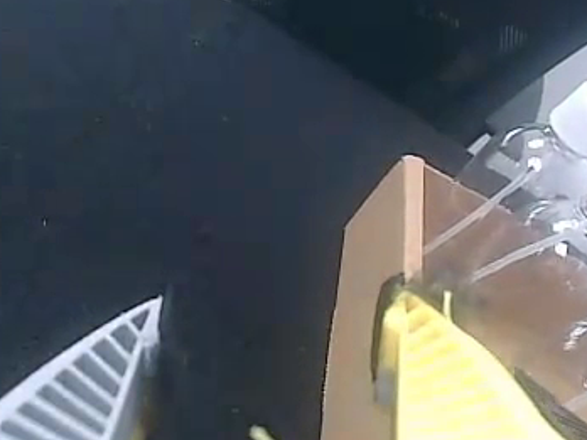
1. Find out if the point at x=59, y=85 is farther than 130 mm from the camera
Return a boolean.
true
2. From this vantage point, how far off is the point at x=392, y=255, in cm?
The depth is 27.2 cm.
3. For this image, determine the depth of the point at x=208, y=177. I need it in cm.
The point at x=208, y=177 sits about 30.5 cm away.
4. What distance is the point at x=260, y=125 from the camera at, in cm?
Around 34.7 cm.
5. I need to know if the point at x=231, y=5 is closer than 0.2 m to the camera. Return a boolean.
false
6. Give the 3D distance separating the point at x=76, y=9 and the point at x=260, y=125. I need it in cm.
Straight line: 9.6 cm.
